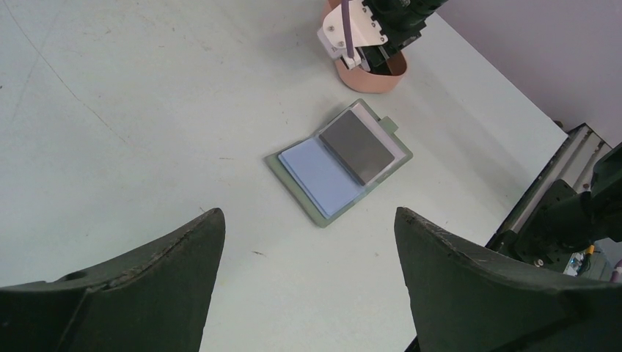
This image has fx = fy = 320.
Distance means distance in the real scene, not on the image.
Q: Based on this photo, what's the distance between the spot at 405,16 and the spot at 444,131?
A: 19.6 cm
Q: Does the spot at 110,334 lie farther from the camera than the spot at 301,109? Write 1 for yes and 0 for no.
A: 0
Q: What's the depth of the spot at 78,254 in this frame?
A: 27.1 cm
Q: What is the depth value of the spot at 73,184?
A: 29.6 cm
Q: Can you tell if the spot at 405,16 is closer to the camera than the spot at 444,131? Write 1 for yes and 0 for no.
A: 1
